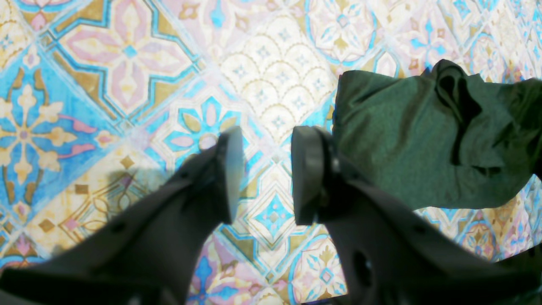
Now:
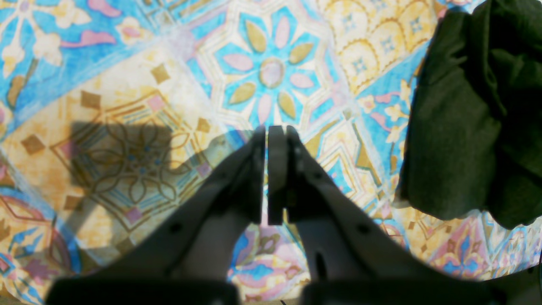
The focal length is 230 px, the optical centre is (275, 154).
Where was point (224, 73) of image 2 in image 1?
[173, 151]
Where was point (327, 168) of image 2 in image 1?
[269, 202]
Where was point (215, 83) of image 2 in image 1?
[167, 159]
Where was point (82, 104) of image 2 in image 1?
[77, 192]
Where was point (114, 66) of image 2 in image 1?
[95, 163]
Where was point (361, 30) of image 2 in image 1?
[273, 98]
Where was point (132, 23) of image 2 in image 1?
[104, 134]
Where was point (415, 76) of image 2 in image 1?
[328, 119]
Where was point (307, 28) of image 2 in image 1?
[229, 108]
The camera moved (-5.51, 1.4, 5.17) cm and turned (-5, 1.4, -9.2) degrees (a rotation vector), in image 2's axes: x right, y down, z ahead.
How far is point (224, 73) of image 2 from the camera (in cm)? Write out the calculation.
Match in image 1: (173, 151)
Lens distortion: small
Without the rotation = (173, 151) rotated by (5, -1.4, 9.2) degrees = (169, 114)
Shift in x = 169 - 224 = -55 px
Pixels from centre = 169 - 275 = -106 px
Depth = (focal length · move right - pixels from centre · move ahead) / shift = (230 · (-5.51) - (-106) · 5.17) / (-55) = (-1267.3 - (-548.02)) / (-55) = -719.28 / (-55) = 13.1 cm
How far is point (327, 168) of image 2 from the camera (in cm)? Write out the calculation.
Match in image 1: (269, 202)
Lens distortion: small
Without the rotation = (269, 202) rotated by (5, -1.4, 9.2) degrees = (258, 180)
Shift in x = 258 - 327 = -69 px
Pixels from centre = 258 - 275 = -17 px
Depth = (focal length · move right - pixels from centre · move ahead) / shift = (230 · (-5.51) - (-17) · 5.17) / (-69) = (-1267.3 - (-87.89)) / (-69) = -1179.41 / (-69) = 17.1 cm
